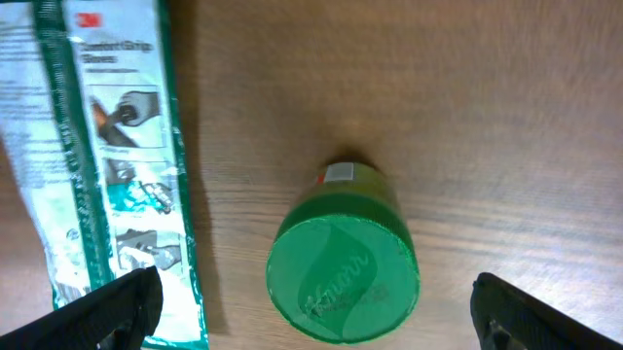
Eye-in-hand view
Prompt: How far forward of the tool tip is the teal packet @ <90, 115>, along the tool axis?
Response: 13.0 cm

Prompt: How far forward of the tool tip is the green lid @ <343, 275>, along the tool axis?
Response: 3.0 cm

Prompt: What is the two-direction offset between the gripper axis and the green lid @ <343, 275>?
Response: right: 1.4 cm, then down: 2.2 cm

